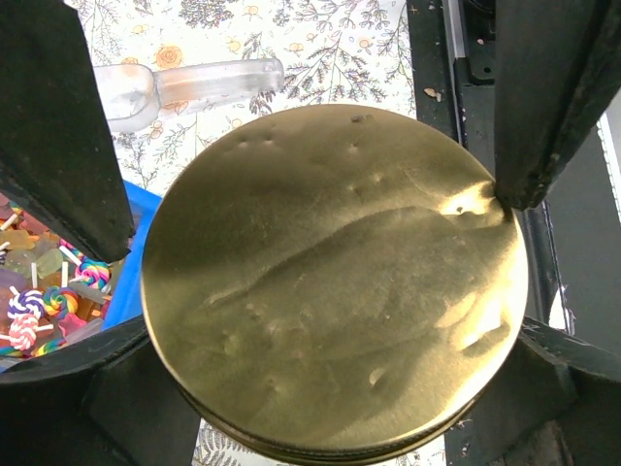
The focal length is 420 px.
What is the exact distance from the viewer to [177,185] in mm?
100

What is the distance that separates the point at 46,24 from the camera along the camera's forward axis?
0.08m

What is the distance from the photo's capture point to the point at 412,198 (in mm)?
92

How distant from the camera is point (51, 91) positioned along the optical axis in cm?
7.8

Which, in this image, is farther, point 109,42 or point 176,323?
point 109,42

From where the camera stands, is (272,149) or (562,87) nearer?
(562,87)

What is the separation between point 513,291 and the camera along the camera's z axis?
0.265 feet

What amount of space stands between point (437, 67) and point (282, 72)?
0.16 metres

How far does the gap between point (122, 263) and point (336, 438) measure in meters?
0.28

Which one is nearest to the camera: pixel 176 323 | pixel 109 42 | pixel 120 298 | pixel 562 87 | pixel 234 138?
pixel 562 87

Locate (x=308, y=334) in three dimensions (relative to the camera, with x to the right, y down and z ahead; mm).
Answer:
(0, 19, 80)

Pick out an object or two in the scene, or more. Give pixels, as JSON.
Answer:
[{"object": "clear plastic scoop", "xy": [183, 87]}]

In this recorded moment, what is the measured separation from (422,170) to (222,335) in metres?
0.06

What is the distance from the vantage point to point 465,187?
93mm

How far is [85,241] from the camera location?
85 millimetres

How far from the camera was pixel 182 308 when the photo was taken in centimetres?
8.5

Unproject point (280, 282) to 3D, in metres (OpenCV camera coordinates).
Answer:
(-0.006, 0.010, 0.085)

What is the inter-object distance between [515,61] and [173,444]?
11.3cm
